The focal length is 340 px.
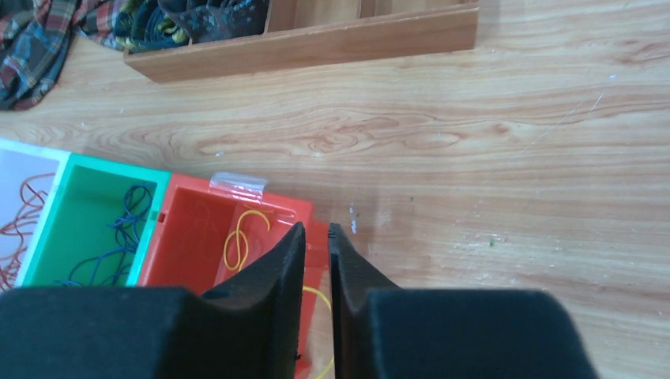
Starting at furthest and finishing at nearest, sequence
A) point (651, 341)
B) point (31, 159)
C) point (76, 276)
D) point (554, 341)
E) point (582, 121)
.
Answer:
point (31, 159) > point (76, 276) > point (582, 121) > point (651, 341) > point (554, 341)

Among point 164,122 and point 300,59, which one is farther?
point 164,122

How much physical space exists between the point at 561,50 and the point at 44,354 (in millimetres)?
331

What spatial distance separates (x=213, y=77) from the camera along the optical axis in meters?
0.371

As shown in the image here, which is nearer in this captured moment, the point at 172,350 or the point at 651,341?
the point at 172,350

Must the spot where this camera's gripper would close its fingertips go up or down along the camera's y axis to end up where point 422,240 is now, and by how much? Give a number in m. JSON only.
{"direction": "down", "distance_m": 0.022}

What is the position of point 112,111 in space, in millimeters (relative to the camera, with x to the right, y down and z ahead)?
(-269, -93, 414)

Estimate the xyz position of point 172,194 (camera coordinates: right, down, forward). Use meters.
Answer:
(-0.119, 0.005, 0.253)

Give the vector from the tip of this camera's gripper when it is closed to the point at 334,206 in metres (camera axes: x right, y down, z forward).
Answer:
(0.008, -0.003, 0.144)

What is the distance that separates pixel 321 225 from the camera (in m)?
0.255

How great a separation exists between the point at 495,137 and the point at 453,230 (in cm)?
7.9

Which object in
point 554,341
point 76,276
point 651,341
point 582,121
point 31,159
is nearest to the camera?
point 554,341

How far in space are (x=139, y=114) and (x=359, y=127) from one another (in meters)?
0.271

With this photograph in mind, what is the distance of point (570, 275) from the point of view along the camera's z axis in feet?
0.746

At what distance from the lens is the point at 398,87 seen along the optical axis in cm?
29.9

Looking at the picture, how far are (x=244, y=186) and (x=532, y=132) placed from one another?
0.709 ft

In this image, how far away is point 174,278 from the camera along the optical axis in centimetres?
26.9

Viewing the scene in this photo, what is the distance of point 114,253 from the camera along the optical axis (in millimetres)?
348

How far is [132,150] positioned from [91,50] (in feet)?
0.607

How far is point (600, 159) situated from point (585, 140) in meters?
0.017

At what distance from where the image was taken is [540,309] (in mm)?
32

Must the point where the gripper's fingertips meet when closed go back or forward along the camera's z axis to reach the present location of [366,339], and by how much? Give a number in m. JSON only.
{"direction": "back", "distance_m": 0.113}

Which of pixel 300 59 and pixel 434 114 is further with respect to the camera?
pixel 300 59

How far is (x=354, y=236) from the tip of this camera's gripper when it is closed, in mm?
136

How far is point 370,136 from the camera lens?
0.974 feet

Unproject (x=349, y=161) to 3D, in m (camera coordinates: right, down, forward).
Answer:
(0.015, -0.023, 0.298)

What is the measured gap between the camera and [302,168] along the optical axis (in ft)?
1.023
